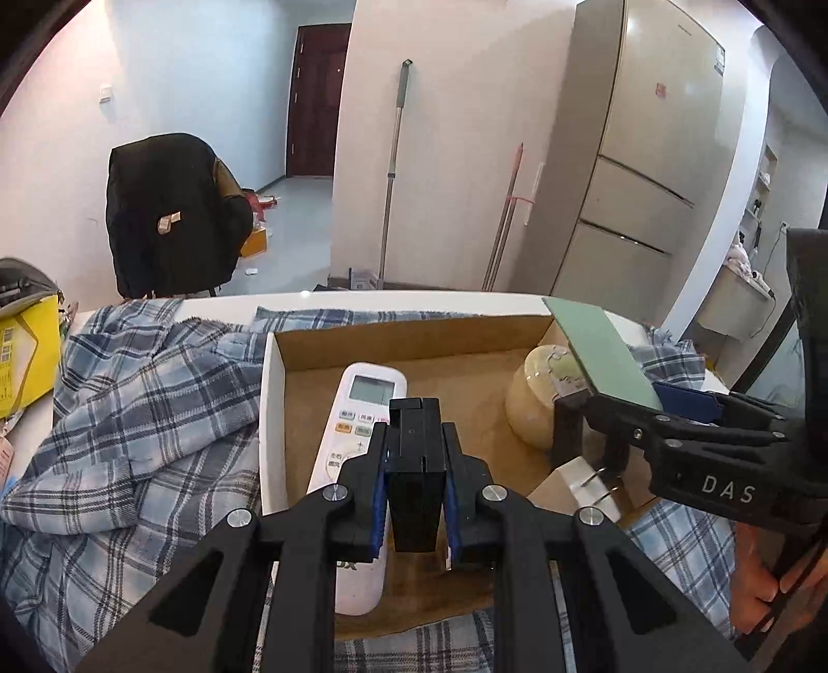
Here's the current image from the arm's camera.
Given the open cardboard box and the white plug adapter, return the one farther from the camera. The open cardboard box.
Give the depth of the black-draped chair relative to the camera. Around 834 millimeters.
Now determine: the small black case or the round cream jar, which is farther from the camera? The round cream jar.
What's the small black case's width? Around 17 millimeters.
What is the depth value of the white remote? Around 169 millimeters.
Camera-to-fridge range? Around 721 millimeters.
